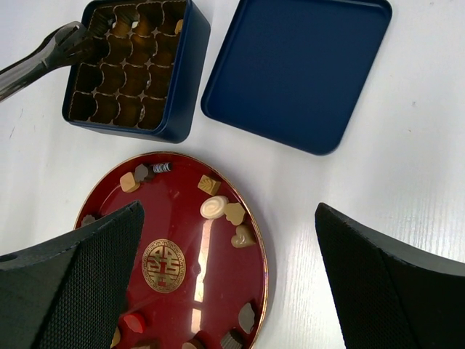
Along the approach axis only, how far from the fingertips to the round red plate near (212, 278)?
About 45 millimeters

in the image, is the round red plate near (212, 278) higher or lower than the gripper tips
Lower

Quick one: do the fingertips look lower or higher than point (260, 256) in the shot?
Higher

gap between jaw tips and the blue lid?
About 265 millimeters

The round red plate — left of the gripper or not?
Yes

